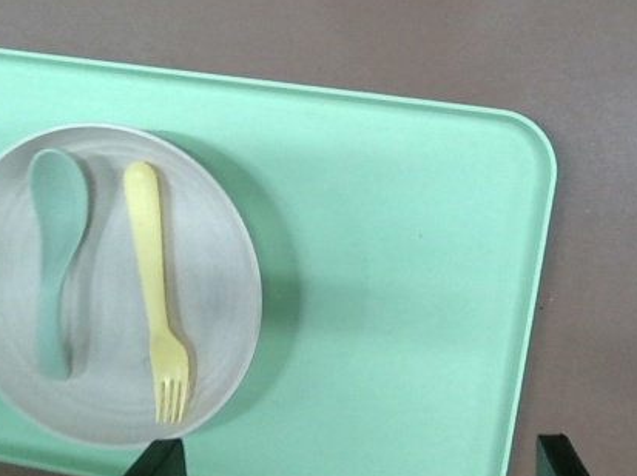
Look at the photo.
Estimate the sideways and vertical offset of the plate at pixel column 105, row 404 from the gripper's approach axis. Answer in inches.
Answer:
The in-plane displacement from the gripper axis to the plate at pixel column 105, row 404 amounts to 7.1 inches left and 3.1 inches down.
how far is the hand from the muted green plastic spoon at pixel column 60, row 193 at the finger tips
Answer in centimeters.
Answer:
The gap is 29.4 centimeters.
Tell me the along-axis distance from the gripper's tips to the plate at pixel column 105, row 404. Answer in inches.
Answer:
Around 8.5 inches forward.
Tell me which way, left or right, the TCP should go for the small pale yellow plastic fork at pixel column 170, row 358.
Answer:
It's left for the small pale yellow plastic fork at pixel column 170, row 358.
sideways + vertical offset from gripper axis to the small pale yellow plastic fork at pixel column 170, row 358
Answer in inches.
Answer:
The in-plane displacement from the gripper axis to the small pale yellow plastic fork at pixel column 170, row 358 amounts to 5.1 inches left and 1.7 inches down.
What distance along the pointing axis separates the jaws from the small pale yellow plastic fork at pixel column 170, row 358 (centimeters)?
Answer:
Something like 20.3 centimeters.
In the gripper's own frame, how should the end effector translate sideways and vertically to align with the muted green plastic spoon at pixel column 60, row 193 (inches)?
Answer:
The alignment correction needed for the muted green plastic spoon at pixel column 60, row 193 in the gripper's own frame is 7.7 inches left and 2.3 inches up.
